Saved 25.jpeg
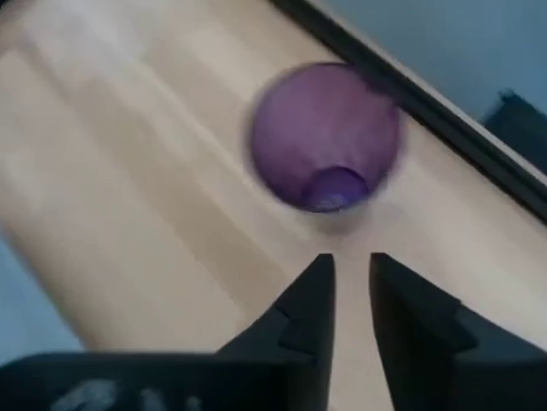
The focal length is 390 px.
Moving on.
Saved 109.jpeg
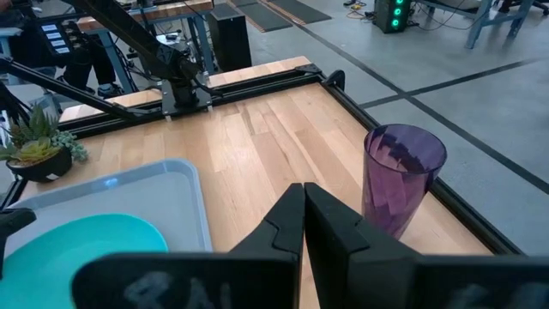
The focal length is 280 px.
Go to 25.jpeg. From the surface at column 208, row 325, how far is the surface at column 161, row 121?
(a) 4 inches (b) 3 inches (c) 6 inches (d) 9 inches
d
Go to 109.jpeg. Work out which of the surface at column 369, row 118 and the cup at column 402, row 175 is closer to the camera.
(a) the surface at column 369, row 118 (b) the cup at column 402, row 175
b
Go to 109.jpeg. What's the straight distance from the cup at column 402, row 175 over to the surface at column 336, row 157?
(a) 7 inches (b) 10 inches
b
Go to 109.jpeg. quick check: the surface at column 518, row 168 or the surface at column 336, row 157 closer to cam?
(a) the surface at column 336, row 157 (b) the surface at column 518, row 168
a
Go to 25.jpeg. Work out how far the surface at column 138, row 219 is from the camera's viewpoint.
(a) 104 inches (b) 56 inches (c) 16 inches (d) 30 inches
c
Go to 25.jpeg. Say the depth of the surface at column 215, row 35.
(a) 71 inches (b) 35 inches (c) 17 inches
c
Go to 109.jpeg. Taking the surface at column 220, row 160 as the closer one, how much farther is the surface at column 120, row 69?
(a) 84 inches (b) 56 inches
b
